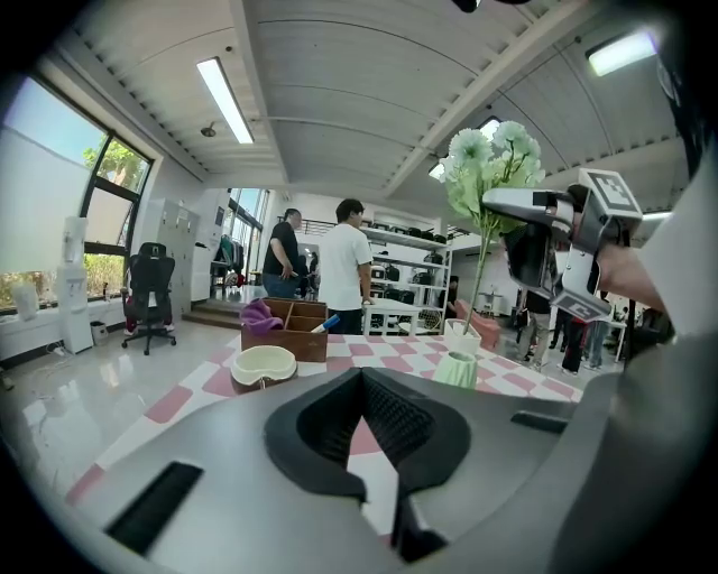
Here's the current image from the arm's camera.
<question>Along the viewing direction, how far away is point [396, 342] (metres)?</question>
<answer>roughly 0.54 meters</answer>
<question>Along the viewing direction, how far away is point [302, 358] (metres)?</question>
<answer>roughly 0.35 meters</answer>
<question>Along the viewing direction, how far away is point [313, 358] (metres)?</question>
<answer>roughly 0.35 meters</answer>
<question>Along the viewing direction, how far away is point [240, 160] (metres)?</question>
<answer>roughly 2.25 meters</answer>
